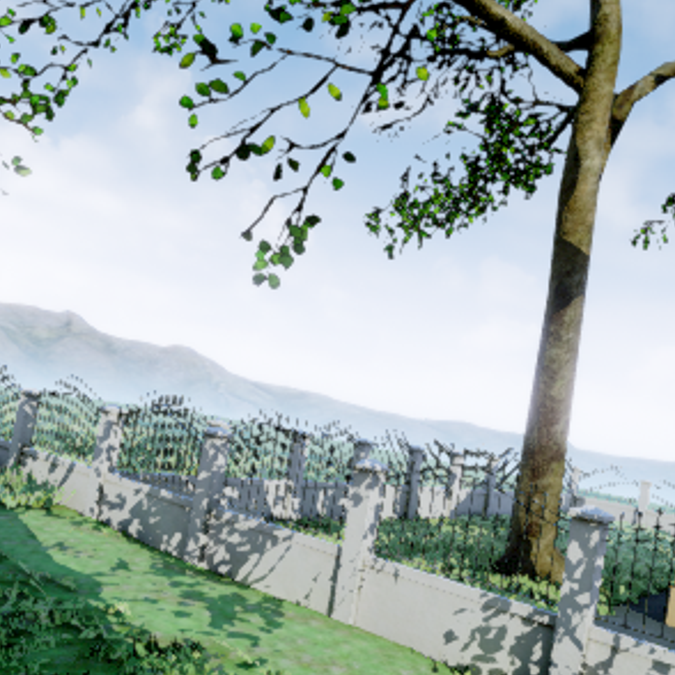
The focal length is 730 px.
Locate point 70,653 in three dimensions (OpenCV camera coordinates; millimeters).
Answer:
(-2811, 3298, 7283)

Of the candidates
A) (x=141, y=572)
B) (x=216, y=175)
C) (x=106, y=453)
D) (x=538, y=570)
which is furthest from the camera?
(x=538, y=570)

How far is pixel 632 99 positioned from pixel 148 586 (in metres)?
16.9

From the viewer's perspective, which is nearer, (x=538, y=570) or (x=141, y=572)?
(x=141, y=572)

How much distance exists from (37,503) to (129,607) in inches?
264

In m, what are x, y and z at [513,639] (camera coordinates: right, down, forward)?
(2.16, 3.83, 9.44)

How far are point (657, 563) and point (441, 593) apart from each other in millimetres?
16617

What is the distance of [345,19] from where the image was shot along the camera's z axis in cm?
656

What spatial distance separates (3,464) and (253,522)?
8.14 m

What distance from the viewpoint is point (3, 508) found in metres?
13.7

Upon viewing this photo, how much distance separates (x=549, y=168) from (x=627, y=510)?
18.2m

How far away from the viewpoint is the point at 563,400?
59.3 feet

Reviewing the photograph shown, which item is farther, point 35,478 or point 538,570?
point 538,570

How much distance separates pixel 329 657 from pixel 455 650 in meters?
1.96

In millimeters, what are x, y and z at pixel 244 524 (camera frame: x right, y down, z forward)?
(-1631, 3182, 12226)

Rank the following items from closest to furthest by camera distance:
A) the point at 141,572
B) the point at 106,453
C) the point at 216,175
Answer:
the point at 216,175
the point at 141,572
the point at 106,453

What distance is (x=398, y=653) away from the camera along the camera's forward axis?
31.3 ft

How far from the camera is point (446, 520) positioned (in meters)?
26.3

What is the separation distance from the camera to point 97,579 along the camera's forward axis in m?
10.1

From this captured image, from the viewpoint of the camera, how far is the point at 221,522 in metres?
12.6

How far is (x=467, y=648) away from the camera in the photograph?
384 inches

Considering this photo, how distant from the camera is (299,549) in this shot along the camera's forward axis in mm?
11526
